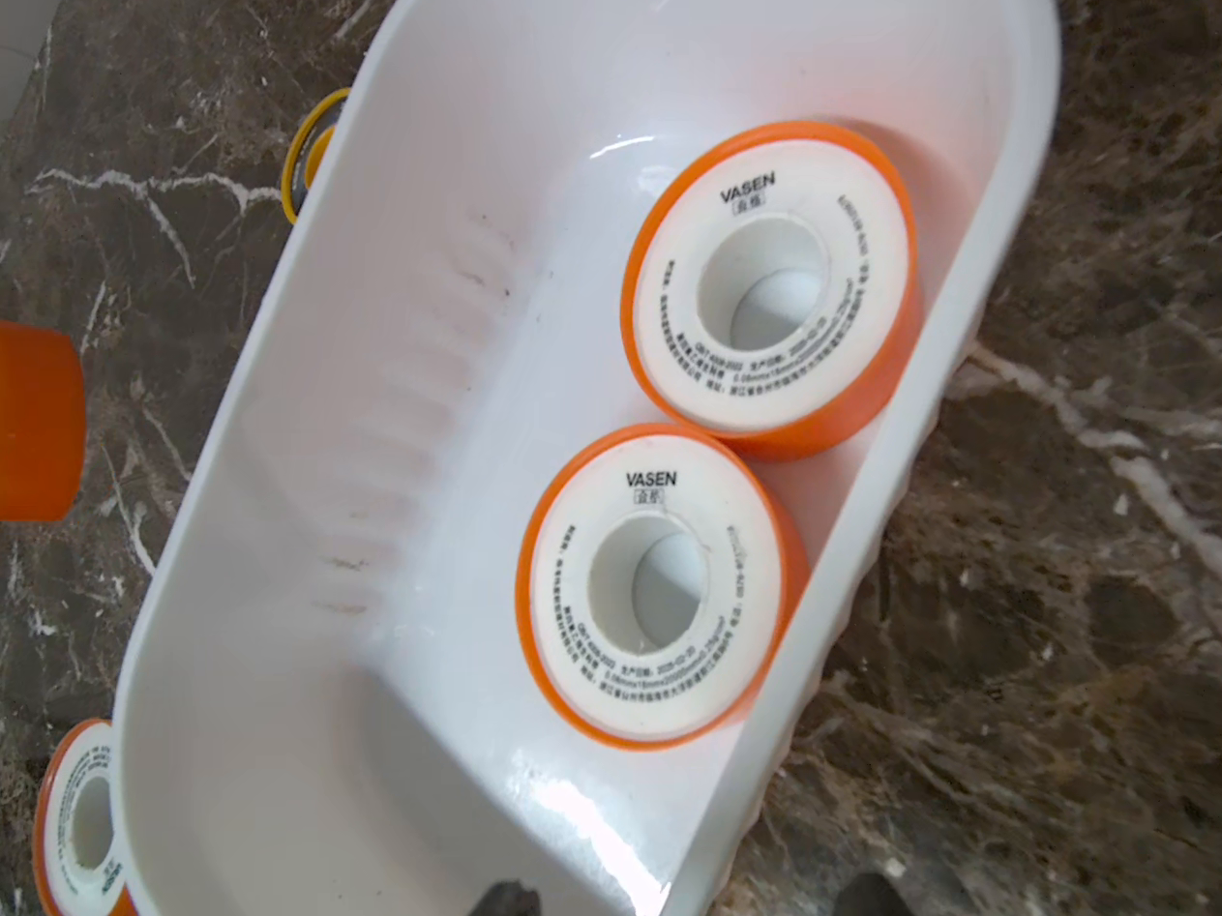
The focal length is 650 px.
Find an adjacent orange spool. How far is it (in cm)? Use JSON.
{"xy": [14, 478], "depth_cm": 22.9}
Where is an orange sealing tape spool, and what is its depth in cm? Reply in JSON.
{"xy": [769, 309], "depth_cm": 16.6}
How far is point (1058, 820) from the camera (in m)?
0.135
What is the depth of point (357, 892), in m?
0.179
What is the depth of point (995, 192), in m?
0.094
